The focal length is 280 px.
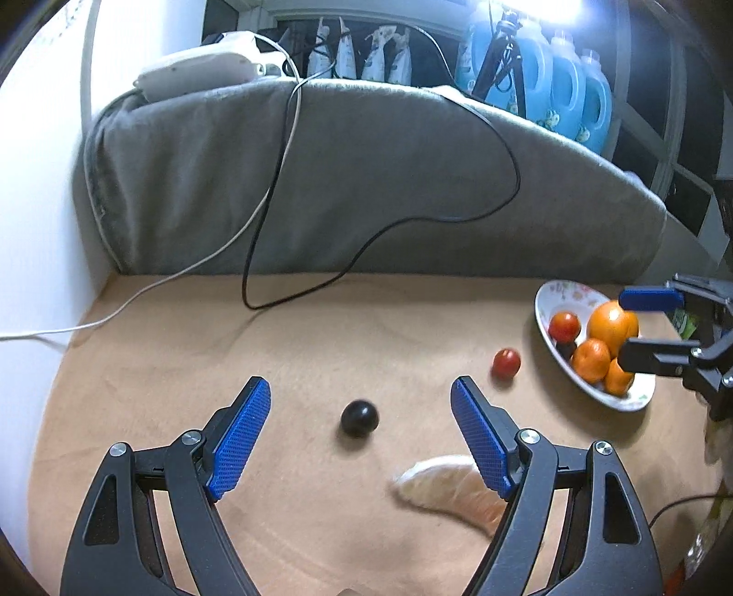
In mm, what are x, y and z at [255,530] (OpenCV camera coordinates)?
(-58, 125, 110)

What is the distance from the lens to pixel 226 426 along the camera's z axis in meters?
0.077

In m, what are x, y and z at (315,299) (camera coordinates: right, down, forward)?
(-0.042, -0.004, 0.257)

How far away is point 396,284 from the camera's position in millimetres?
284

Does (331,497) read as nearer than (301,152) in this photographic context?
Yes

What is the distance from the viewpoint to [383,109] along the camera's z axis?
0.187 m

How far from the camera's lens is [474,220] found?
0.263m

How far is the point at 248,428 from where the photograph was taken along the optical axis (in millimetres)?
88

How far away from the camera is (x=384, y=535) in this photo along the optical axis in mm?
117

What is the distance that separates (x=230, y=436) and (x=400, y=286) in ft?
0.761

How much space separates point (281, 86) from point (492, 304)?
0.286 meters

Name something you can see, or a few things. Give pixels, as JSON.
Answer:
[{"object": "harsh lamp", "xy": [563, 9]}]

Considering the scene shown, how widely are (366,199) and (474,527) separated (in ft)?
0.872

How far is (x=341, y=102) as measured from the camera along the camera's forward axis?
18.1cm

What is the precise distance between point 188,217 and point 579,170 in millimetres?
420

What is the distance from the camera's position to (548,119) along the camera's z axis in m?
0.395

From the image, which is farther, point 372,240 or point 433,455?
point 372,240
